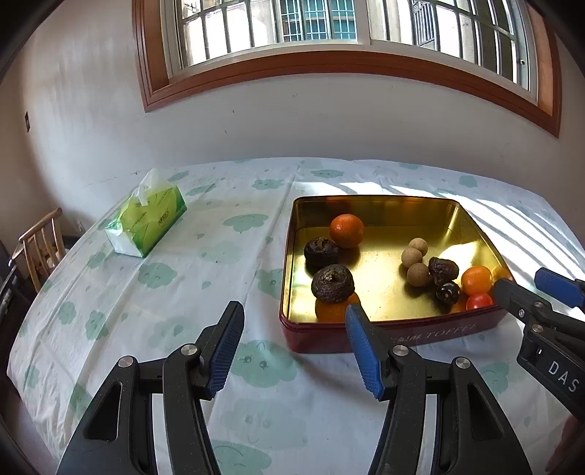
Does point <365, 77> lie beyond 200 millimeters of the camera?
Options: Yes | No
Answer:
Yes
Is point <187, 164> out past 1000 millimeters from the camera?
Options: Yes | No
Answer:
No
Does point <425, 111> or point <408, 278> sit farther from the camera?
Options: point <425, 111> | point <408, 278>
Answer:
point <425, 111>
